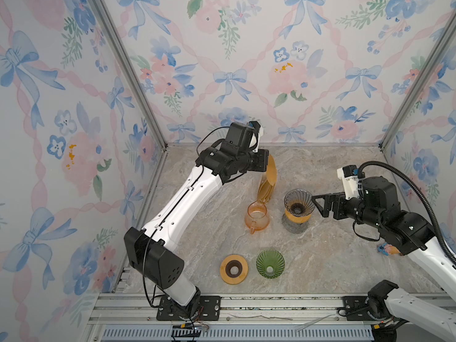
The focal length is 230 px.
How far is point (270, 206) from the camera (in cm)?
101.1
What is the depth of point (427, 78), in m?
0.956
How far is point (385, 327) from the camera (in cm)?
72.7
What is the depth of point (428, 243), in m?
0.467
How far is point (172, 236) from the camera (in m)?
0.436
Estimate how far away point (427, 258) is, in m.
0.455
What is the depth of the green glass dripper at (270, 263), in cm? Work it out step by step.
Opposite edges: (256, 263), (285, 263)
Actual span ≈ 9.8 cm
Apparent span = 285 − 256 = 29 px
Depth = focal length × actual span ÷ apparent span = 230 × 9.8 ÷ 29 = 77.7 cm
